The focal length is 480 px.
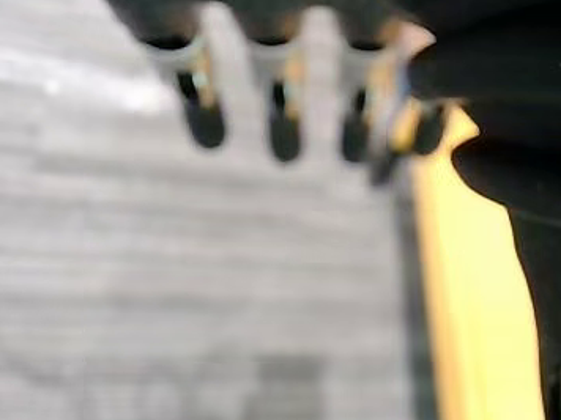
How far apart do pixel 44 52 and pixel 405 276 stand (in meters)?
0.597

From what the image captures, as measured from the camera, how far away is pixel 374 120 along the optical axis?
0.154m

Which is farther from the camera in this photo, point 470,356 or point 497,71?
point 470,356

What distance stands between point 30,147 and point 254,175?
289 millimetres

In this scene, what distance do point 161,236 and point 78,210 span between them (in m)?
0.105

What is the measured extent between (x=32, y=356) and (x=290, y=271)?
0.313 metres

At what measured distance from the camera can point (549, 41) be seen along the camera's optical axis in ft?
0.166

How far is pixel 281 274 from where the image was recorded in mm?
625

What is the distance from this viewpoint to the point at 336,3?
98 millimetres

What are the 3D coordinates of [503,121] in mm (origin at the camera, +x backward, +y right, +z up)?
(-62, 29, 11)

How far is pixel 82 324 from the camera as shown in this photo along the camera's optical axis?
1.764 feet

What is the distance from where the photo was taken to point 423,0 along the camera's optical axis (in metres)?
0.065

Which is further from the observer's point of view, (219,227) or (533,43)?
(219,227)

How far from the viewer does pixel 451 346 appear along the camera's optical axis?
446 mm

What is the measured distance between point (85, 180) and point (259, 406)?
358 mm

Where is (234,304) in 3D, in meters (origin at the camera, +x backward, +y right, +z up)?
(-0.589, -0.057, -0.118)

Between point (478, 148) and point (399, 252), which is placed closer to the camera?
point (478, 148)

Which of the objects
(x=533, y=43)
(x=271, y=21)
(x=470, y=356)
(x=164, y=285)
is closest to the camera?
(x=533, y=43)

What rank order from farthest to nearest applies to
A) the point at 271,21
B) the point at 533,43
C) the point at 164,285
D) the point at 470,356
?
the point at 164,285 → the point at 470,356 → the point at 271,21 → the point at 533,43

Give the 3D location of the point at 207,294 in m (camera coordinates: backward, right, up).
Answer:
(-0.588, -0.090, -0.106)

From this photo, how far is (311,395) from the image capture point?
0.553 m

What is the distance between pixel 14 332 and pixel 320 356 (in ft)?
1.136

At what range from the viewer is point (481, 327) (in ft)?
1.453
